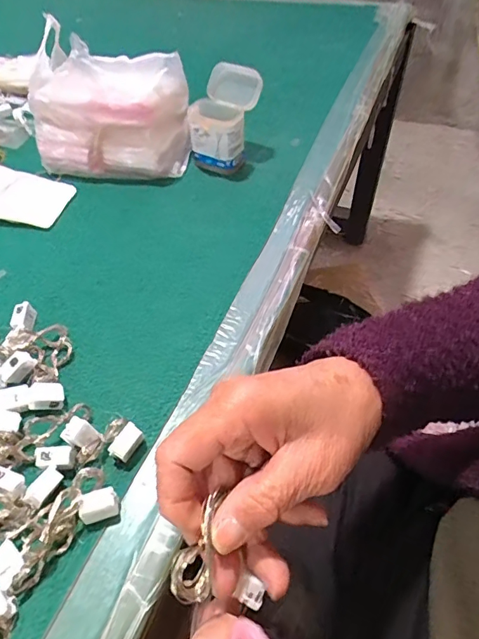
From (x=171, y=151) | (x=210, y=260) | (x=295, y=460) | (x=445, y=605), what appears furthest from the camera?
(x=171, y=151)

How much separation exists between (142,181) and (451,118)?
60.19 inches

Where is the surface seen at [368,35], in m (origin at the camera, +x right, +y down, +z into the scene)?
(0.228, -0.503, 0.854)

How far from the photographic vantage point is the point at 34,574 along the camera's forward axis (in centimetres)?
30.2

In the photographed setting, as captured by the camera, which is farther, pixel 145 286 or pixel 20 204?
pixel 20 204

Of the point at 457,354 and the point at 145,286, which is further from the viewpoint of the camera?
the point at 145,286

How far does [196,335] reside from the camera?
43.7 cm

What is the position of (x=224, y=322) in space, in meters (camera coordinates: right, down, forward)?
(-0.014, 0.003, 0.445)

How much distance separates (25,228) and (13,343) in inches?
7.53

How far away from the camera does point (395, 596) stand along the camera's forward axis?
32.9 centimetres

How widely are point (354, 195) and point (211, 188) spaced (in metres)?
0.88

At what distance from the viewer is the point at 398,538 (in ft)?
1.17

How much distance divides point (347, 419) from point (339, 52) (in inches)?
33.00

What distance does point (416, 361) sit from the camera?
0.25 metres

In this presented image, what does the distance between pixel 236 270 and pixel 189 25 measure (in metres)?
0.76

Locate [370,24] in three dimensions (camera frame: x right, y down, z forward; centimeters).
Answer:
(23.3, -52.6, 86.1)

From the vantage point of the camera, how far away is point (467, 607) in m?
0.24

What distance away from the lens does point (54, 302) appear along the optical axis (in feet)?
1.53

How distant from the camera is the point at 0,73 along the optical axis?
0.76 meters

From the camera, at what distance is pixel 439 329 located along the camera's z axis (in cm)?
26.8

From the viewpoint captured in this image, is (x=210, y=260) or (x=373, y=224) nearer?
(x=210, y=260)

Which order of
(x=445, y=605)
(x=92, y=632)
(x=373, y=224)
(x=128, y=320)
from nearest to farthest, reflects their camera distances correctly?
(x=445, y=605) → (x=92, y=632) → (x=128, y=320) → (x=373, y=224)

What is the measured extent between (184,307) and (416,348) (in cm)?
25.9
